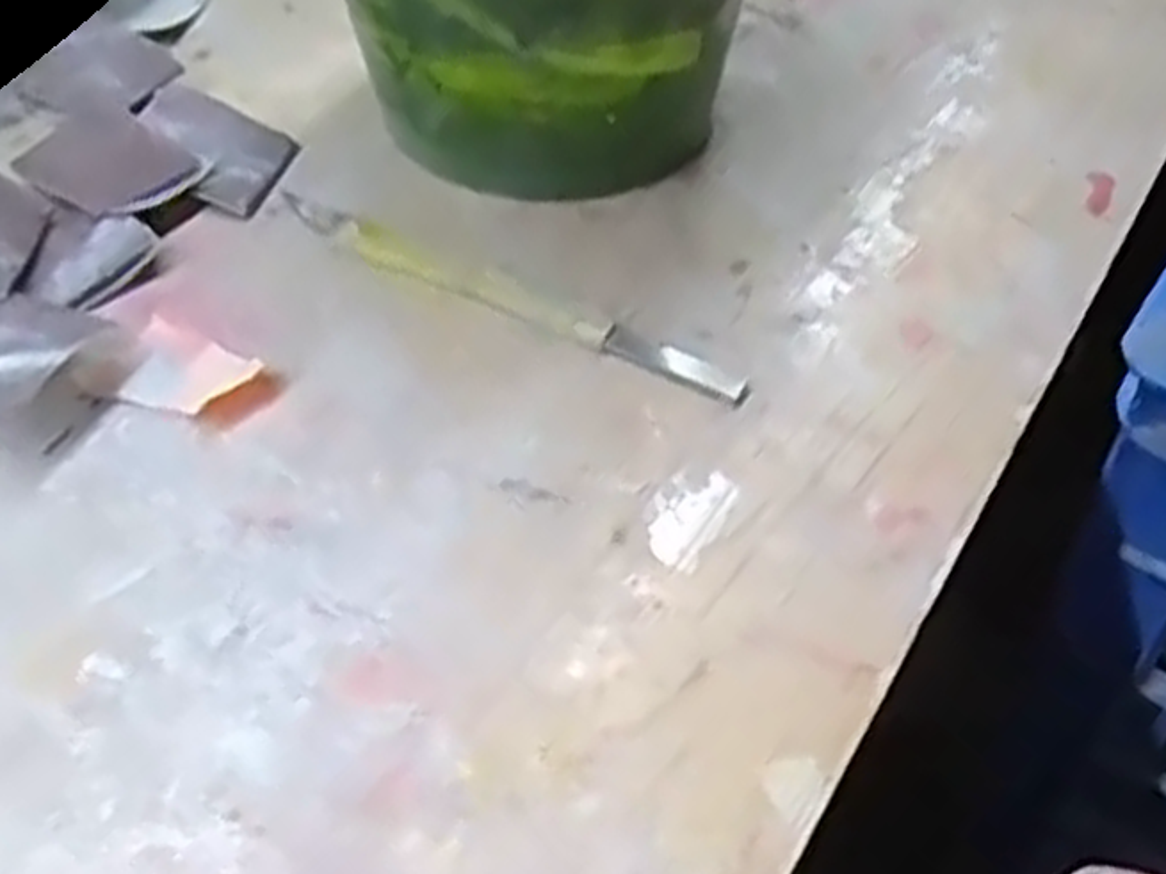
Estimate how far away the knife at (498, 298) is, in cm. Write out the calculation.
Opposite edges: (294, 212), (751, 395)
Actual size parallel to the image plane ≈ 14.9 cm
Size in the image = √((751 − 294)² + (395 − 212)²) = 492 px
Focal length ≈ 1360 px
Depth = focal length × actual size ÷ size in the image = 1360 × 14.9 ÷ 492 = 41.2 cm
